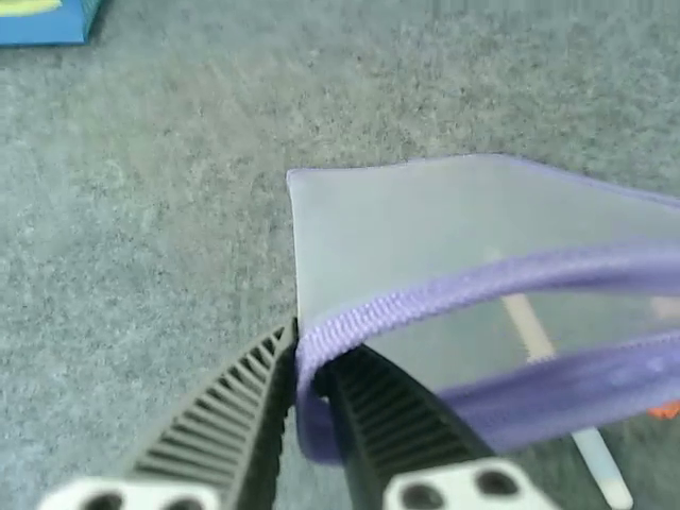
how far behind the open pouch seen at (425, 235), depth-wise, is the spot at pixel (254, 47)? ~3.6 inches
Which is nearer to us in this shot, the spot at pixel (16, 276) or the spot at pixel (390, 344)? the spot at pixel (390, 344)
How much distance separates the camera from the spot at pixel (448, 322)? ~10.6 inches
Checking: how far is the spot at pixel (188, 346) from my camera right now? ~11.1 inches
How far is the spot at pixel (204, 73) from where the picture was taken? ~13.5 inches
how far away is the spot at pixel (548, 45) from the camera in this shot ~12.6 inches
